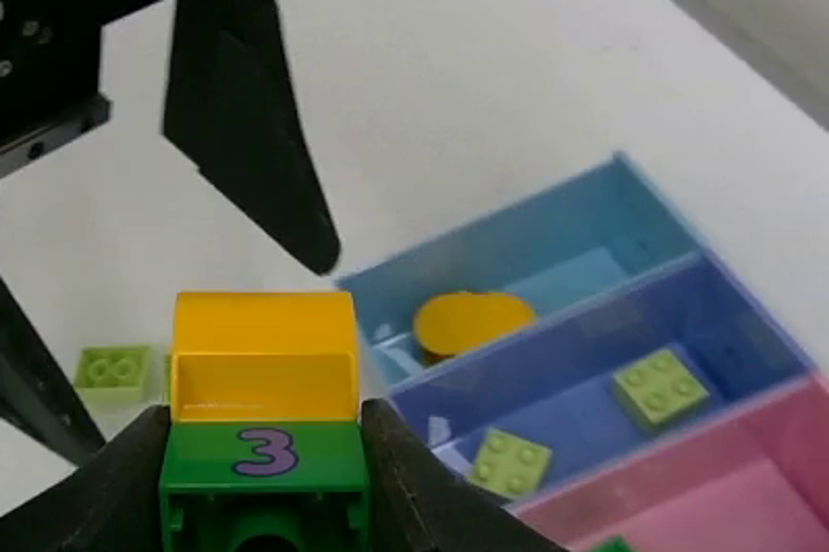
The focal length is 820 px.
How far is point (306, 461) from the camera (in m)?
0.13
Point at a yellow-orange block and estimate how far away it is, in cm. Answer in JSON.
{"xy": [258, 355], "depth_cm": 13.9}
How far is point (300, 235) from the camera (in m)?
0.25
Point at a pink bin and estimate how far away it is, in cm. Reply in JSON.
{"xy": [784, 484], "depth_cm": 38.2}
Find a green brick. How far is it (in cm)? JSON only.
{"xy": [262, 501], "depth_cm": 12.5}
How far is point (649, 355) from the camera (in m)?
0.41
